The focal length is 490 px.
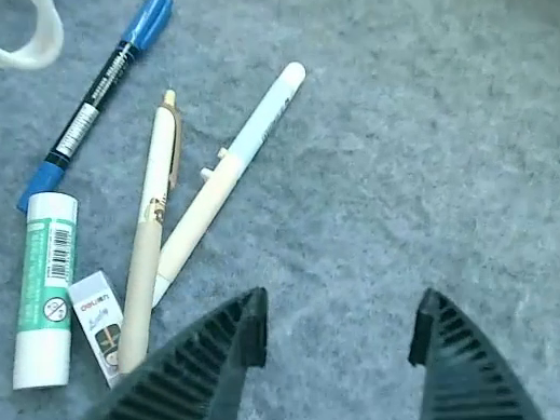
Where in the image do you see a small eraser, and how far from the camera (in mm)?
[95,313], 202 mm

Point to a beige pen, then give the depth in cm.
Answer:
(149, 222), 21.5 cm

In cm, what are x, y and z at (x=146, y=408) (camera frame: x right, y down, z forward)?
(-2.3, 3.4, 8.6)

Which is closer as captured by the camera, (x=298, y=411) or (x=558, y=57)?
(x=298, y=411)

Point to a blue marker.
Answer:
(101, 92)

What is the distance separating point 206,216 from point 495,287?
133mm

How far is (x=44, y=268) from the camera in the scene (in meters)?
0.205

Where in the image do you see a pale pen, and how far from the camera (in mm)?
(234, 157), 232 mm

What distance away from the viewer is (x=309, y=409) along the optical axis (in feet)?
0.642

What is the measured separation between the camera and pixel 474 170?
235 millimetres

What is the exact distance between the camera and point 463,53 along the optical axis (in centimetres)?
26.3

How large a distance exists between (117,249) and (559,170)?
8.43 inches

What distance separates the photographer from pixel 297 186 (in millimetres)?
233

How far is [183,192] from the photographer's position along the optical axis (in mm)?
233

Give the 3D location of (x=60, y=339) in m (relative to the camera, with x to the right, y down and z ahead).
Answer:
(-0.087, 0.052, 0.199)

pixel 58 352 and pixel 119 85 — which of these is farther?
pixel 119 85

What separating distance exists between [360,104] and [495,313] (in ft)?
0.394

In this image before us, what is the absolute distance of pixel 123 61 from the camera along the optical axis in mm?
253

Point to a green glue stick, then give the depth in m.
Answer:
(42, 285), 0.203 m

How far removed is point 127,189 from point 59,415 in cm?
10.0

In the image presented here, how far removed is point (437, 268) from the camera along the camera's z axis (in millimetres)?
216

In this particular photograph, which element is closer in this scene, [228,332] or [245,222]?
[228,332]
